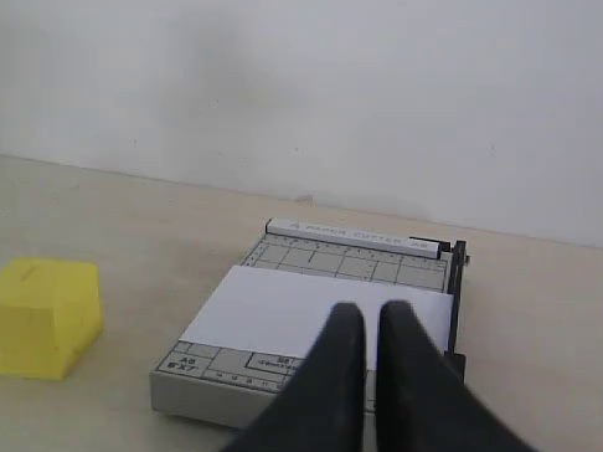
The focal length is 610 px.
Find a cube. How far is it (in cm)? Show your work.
Location: (41, 317)
Endpoints: (42, 258), (42, 379)
Size in pixels = 379 − 258 = 121 px
Physical size ≈ 8.6 cm
Distance from the camera = focal length × physical size ÷ size in pixels = 610 × 8.6 ÷ 121 = 43.4 cm
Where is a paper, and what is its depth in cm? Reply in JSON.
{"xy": [292, 309], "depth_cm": 46.2}
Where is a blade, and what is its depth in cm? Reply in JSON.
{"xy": [458, 288], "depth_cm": 48.8}
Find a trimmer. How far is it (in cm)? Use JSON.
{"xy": [217, 391], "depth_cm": 38.5}
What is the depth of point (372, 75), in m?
0.662
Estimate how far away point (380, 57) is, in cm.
65.3
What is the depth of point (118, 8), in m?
0.698
